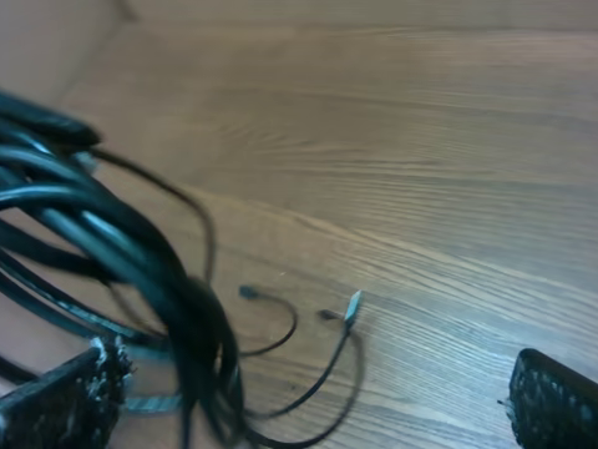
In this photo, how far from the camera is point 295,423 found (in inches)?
16.73

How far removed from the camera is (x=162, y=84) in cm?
82.4

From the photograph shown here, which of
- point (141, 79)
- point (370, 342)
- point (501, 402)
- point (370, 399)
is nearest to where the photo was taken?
point (501, 402)

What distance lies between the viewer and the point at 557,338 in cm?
37.5

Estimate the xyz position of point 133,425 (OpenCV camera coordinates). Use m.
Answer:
(-0.195, 0.239, 0.490)

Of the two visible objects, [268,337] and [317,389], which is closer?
[317,389]

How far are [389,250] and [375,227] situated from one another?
0.119 ft

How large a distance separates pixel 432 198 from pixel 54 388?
0.472 metres

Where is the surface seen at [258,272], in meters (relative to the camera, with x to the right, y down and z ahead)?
(-0.052, 0.062, 0.530)

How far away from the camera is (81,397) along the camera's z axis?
0.078 m

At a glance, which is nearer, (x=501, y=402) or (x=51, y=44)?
(x=501, y=402)

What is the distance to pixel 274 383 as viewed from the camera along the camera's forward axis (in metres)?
0.454

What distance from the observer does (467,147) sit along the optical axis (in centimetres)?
51.0

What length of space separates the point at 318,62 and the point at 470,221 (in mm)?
394

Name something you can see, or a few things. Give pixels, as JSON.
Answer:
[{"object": "cables", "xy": [116, 261]}]

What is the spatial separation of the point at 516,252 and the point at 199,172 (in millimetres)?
472

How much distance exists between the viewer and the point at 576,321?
1.232 feet

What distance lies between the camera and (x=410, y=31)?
0.651 metres
